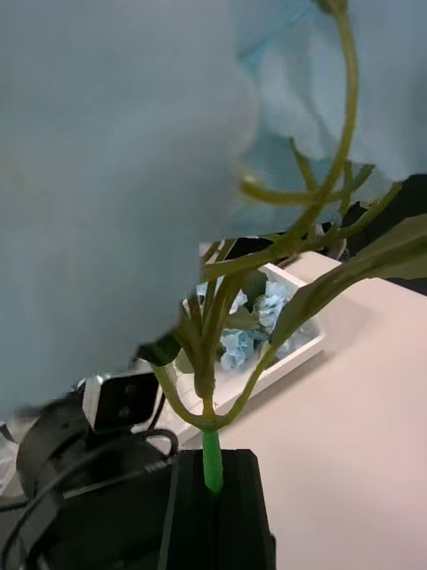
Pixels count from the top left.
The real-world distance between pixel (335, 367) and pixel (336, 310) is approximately 0.155 m.
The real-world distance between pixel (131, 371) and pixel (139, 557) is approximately 0.101 m.
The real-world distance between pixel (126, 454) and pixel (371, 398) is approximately 0.404 m.
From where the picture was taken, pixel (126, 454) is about 0.235 m away.
